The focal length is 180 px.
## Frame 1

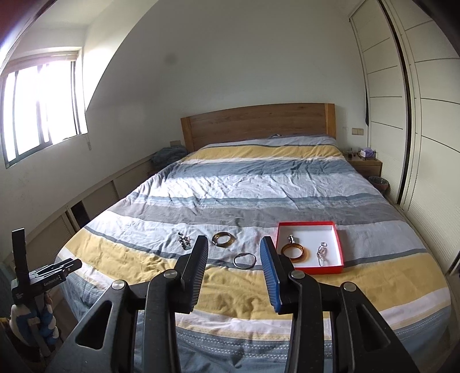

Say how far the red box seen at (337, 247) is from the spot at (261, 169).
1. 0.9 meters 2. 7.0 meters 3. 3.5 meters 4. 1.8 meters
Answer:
1. 0.9 meters
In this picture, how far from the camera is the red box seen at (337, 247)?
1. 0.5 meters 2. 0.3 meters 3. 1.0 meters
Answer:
1. 0.5 meters
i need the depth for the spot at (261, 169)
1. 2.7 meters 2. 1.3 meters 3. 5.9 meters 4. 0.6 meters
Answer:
2. 1.3 meters
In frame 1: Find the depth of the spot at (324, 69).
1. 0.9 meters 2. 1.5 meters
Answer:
2. 1.5 meters
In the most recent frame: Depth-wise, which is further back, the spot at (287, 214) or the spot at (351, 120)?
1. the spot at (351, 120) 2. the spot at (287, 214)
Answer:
1. the spot at (351, 120)
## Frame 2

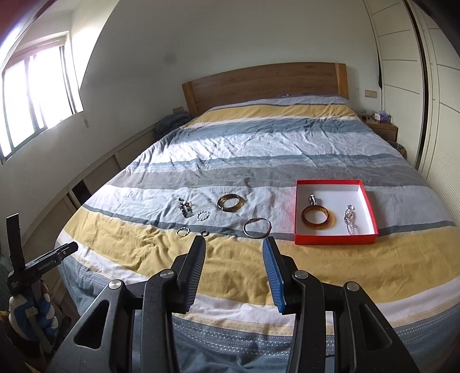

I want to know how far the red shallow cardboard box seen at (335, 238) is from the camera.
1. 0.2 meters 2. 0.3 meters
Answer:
2. 0.3 meters
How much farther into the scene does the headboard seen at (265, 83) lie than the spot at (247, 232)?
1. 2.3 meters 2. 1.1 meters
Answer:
2. 1.1 meters
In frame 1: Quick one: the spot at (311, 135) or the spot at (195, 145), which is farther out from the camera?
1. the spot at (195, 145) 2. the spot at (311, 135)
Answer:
1. the spot at (195, 145)
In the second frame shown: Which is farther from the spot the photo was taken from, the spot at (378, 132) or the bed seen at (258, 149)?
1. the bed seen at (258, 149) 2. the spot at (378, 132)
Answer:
2. the spot at (378, 132)
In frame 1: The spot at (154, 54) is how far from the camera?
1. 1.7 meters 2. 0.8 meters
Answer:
1. 1.7 meters
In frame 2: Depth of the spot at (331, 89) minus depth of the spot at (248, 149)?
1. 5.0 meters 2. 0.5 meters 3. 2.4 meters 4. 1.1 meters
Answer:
2. 0.5 meters
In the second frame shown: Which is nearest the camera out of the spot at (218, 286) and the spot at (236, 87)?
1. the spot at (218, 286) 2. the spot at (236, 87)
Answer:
1. the spot at (218, 286)
